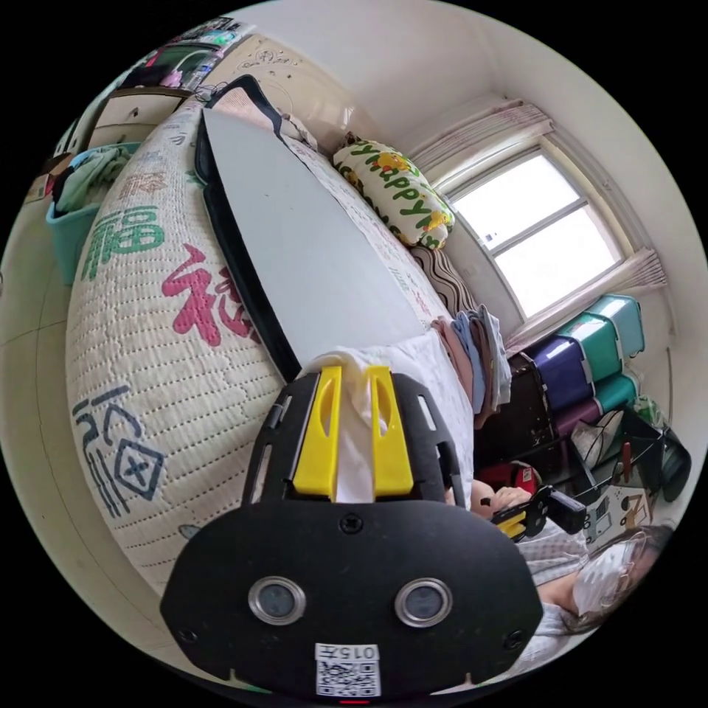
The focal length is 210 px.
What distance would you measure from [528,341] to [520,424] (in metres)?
0.716

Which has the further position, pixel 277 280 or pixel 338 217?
pixel 338 217

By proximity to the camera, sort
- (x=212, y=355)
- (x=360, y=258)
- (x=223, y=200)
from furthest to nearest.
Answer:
(x=360, y=258) → (x=223, y=200) → (x=212, y=355)

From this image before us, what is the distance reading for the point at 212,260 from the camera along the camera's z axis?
6.98 inches

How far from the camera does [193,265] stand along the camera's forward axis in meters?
0.157

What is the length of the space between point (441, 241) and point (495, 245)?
832 mm

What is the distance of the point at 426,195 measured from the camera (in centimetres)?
124.4

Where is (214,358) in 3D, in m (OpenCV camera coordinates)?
(-0.115, -0.001, 0.145)

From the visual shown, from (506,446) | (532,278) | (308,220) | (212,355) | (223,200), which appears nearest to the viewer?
(212,355)

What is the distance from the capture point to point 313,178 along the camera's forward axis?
2.021ft

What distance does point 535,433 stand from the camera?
1104 mm

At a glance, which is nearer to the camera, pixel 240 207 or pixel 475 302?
pixel 240 207

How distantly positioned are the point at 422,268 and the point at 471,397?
4.144 ft

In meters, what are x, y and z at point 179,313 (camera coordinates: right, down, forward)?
(-0.149, -0.040, 0.134)

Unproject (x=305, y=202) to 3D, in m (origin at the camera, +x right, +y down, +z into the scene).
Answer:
(-0.123, -0.386, 0.411)

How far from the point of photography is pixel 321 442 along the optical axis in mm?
75

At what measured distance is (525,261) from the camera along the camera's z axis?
5.169 feet

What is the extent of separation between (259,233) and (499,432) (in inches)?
66.86

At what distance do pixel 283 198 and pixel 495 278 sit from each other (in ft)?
6.675

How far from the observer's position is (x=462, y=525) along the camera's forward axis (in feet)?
0.139

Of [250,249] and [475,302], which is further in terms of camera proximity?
[475,302]

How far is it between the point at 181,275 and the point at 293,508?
0.702ft

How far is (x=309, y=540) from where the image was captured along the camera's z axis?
0.041 metres
